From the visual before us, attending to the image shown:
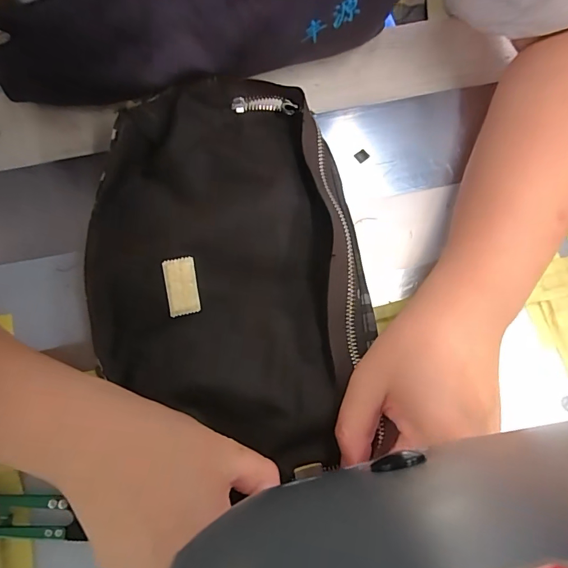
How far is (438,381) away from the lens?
0.191 metres

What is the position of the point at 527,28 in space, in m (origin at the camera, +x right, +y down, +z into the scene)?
(0.153, -0.161, 0.277)

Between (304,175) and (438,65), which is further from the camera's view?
(438,65)

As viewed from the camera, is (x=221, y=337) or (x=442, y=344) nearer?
(x=442, y=344)

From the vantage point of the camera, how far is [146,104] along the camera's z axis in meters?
0.247

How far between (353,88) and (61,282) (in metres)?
0.251

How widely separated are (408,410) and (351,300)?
2.98 inches

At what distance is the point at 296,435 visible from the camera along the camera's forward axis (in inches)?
8.78

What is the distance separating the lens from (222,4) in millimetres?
231

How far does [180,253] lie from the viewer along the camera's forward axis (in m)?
0.233

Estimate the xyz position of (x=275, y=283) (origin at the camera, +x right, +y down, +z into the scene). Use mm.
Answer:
(-6, 0, 245)

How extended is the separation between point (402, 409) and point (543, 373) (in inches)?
5.02

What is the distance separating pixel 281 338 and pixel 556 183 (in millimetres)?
171

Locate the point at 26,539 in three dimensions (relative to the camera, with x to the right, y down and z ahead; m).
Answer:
(-0.134, 0.133, 0.198)

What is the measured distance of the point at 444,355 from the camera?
197 millimetres

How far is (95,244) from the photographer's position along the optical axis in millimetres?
231

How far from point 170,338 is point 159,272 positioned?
39 mm

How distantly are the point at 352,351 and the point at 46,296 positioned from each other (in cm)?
18.7

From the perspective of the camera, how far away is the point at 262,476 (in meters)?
0.202

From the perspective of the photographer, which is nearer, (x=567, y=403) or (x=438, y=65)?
(x=567, y=403)

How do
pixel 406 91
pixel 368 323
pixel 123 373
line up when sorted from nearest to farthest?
pixel 123 373, pixel 368 323, pixel 406 91

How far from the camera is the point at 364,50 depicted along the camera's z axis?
32.4 cm

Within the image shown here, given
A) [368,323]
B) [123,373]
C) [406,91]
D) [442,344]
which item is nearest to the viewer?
[442,344]
